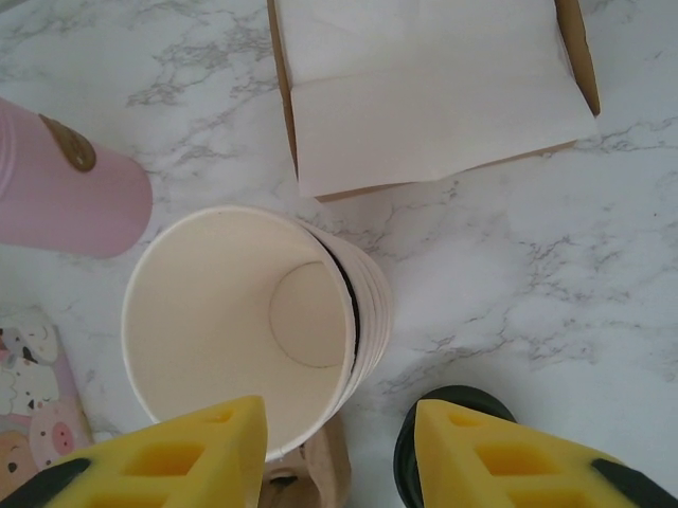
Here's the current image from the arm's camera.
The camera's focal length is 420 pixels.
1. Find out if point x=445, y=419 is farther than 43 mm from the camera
yes
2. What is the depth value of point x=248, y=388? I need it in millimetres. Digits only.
191
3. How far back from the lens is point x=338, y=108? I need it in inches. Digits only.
12.3
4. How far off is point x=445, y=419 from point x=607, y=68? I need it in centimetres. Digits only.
35.0
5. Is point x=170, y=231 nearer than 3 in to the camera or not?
no
